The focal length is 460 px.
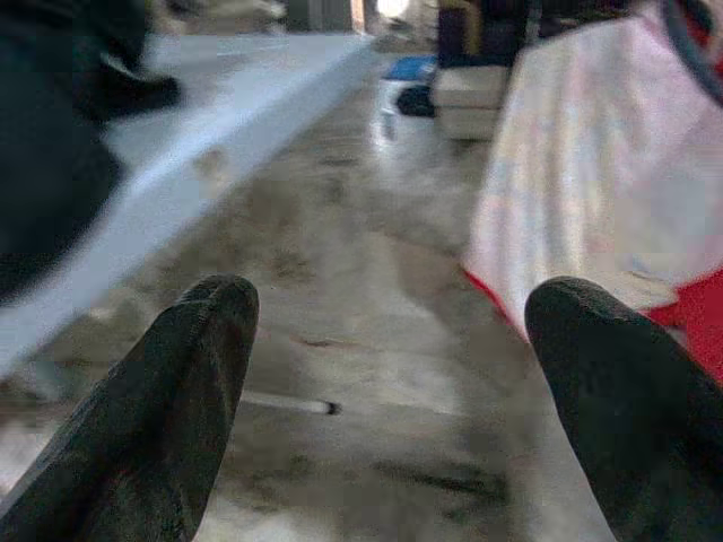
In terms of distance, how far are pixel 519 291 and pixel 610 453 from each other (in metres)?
0.67

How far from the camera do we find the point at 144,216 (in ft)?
1.00

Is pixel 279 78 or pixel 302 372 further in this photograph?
pixel 302 372

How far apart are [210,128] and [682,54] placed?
447 mm

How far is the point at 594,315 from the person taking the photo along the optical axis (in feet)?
0.26

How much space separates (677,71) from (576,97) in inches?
4.47

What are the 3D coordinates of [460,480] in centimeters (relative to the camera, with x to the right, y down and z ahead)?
(17.4, 39.0, 84.3)

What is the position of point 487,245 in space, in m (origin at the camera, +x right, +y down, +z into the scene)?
(0.193, -0.038, 0.731)

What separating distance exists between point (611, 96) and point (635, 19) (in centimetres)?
7.5

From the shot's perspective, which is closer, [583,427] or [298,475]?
[583,427]

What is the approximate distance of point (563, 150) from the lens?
1.895 feet

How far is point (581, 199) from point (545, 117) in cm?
11.7

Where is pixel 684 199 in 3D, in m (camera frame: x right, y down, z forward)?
(0.331, -0.073, 0.473)

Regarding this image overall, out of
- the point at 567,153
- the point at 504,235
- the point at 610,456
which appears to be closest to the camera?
the point at 610,456

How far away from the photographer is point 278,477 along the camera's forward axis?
85.3 centimetres

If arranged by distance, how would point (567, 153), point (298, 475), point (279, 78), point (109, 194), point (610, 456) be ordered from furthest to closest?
point (298, 475), point (567, 153), point (279, 78), point (109, 194), point (610, 456)

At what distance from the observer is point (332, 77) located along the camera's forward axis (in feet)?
1.69

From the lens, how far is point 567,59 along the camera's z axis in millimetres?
554

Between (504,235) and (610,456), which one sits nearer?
(610,456)

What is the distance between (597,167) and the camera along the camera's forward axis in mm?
544

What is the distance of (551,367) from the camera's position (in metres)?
0.09

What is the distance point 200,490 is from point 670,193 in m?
0.55

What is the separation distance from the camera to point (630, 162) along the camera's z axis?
50.7 centimetres
